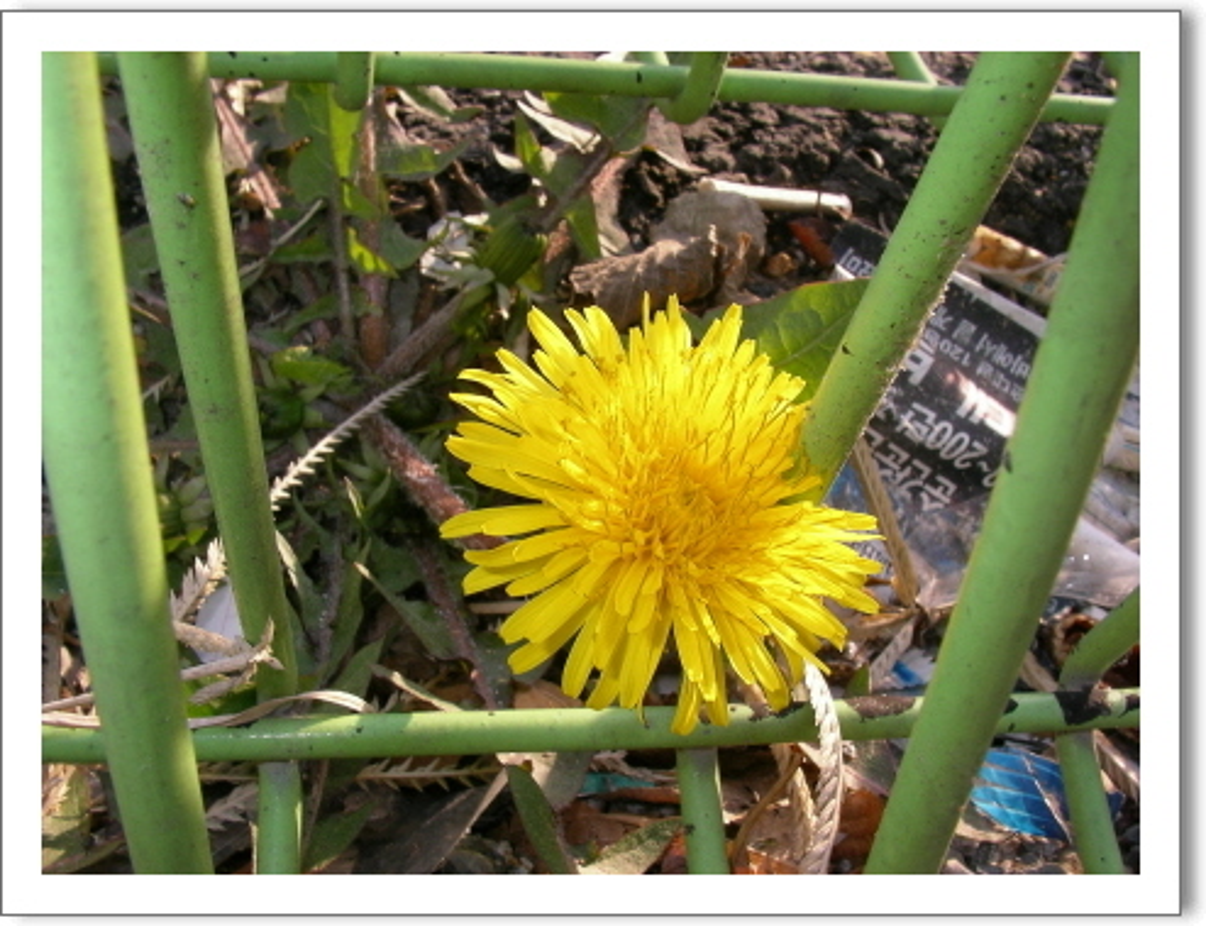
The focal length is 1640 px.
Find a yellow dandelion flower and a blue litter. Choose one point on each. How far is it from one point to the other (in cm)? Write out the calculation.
Yellow dandelion flower: pixel (657, 511), depth ≈ 16.6 cm
Blue litter: pixel (1026, 795), depth ≈ 20.0 cm
Offset across the image ≈ 5.8 cm
Depth offset = 20.0 − 16.6 = 3.4 cm
Straight-line distance = √(offset across the image² + depth offset²) = √(5.8² + 3.4²) = 6.7 cm
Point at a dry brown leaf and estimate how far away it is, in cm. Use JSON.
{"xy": [682, 260], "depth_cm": 21.7}
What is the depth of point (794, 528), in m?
0.169
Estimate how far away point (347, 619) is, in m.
0.198
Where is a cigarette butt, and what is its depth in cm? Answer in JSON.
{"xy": [784, 199], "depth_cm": 24.5}
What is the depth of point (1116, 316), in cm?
12.7
